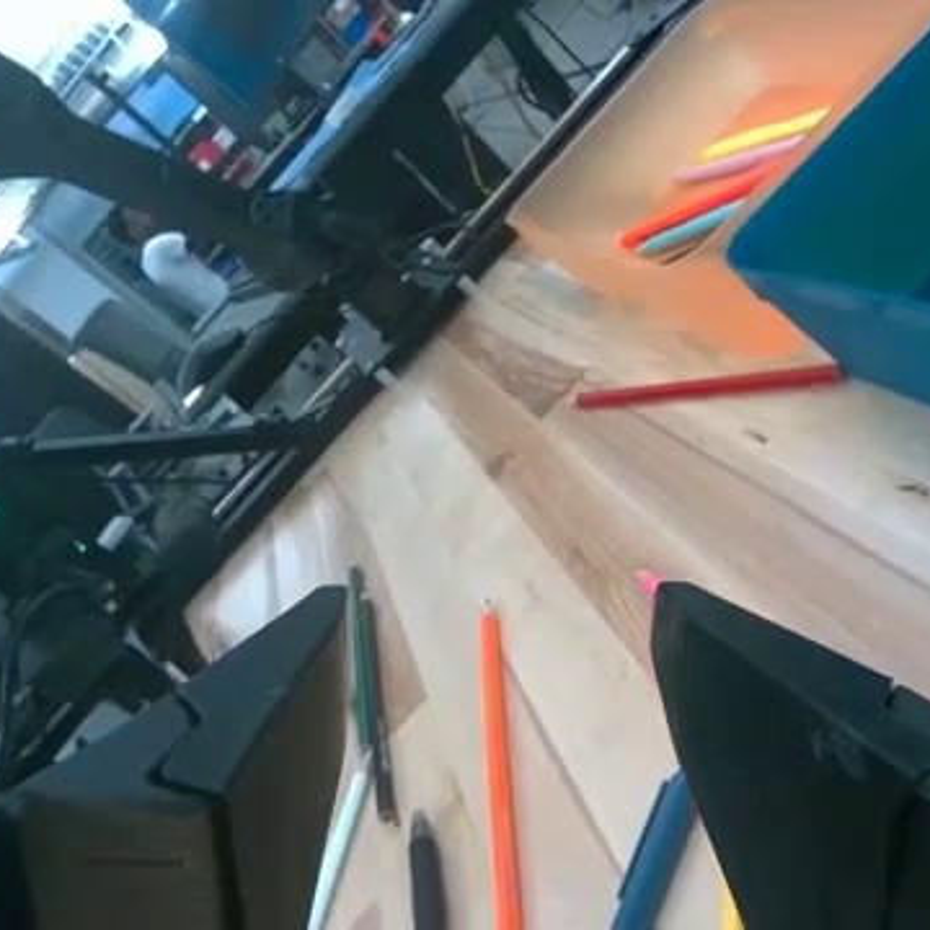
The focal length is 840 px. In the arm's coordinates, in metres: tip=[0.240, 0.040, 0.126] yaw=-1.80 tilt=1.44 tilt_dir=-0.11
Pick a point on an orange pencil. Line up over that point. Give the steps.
Orange pencil: at (507, 882)
Going straight down, the gripper lands: below the image
Offset right in the image ≈ -0.120 m
Offset up in the image ≈ 0.087 m
Image right, in the arm's axes = (cos(yaw), sin(yaw)) = (cos(-1.80), sin(-1.80)) = (-0.227, -0.974)
Image up, in the arm's axes = (-sin(yaw), cos(yaw)) = (0.974, -0.227)
Move = offset right * image right + offset up * image up = -0.120 * (-0.227, -0.974) + 0.087 * (0.974, -0.227) = (0.112, 0.097) m
Target = tip + move = (0.240, 0.040) + (0.112, 0.097) = (0.352, 0.137) m
Distance to move = sqrt(0.112^2 + 0.097^2) = 0.148 m
Already lined up (within 0.02 m)? 0.148 >= 0.02, so no
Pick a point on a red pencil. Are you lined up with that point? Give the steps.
Red pencil: at (807, 375)
Going straight down, the gripper lands: below the image
Offset right in the image ≈ 0.057 m
Offset up in the image ≈ 0.221 m
Image right, in the arm's axes = (cos(yaw), sin(yaw)) = (cos(-1.80), sin(-1.80)) = (-0.227, -0.974)
Image up, in the arm's axes = (-sin(yaw), cos(yaw)) = (0.974, -0.227)
Move = offset right * image right + offset up * image up = 0.057 * (-0.227, -0.974) + 0.221 * (0.974, -0.227) = (0.202, -0.106) m
Target = tip + move = (0.240, 0.040) + (0.202, -0.106) = (0.442, -0.066) m
Distance to move = sqrt(0.202^2 + (-0.106)^2) = 0.228 m
Lined up (within 0.02 m)? 0.228 >= 0.02, so no
